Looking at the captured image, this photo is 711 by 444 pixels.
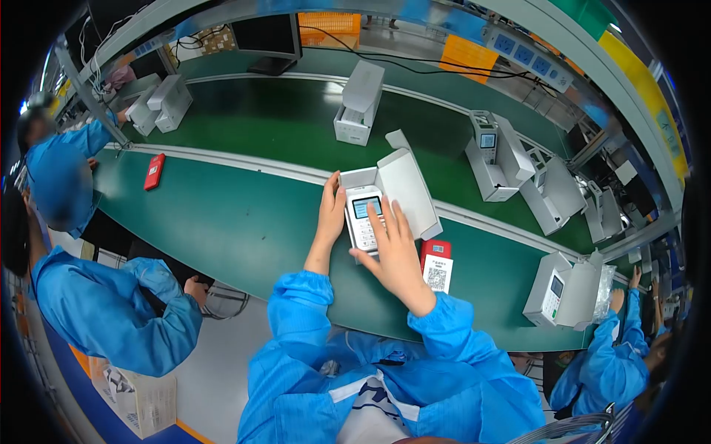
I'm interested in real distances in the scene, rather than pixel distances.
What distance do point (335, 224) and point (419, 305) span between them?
0.214 meters

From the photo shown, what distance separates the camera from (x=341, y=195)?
1.463ft

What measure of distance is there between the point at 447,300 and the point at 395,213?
17.2cm

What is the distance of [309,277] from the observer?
398mm

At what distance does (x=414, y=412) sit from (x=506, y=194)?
0.558 meters

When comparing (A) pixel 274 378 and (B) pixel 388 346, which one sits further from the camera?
(B) pixel 388 346

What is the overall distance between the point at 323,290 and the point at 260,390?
0.675 feet

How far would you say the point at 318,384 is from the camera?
293 mm

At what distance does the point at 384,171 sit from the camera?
46.2 cm

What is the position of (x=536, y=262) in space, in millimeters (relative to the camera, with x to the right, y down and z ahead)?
(521, 91, 476)

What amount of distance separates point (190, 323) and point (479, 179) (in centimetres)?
86.9

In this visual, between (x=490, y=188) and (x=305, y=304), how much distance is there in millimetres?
513

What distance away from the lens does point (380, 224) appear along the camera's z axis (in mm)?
361

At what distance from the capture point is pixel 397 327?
462 mm

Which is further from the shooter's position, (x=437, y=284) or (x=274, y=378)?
(x=437, y=284)

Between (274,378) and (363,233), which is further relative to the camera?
(363,233)

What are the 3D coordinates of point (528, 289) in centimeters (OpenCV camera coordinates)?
(48.2, 16.4, 46.2)

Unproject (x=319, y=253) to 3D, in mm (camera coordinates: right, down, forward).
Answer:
(-58, 44, 422)

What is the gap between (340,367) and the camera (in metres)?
0.471

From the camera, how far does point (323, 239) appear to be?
1.391 feet

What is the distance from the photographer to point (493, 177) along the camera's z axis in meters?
0.509
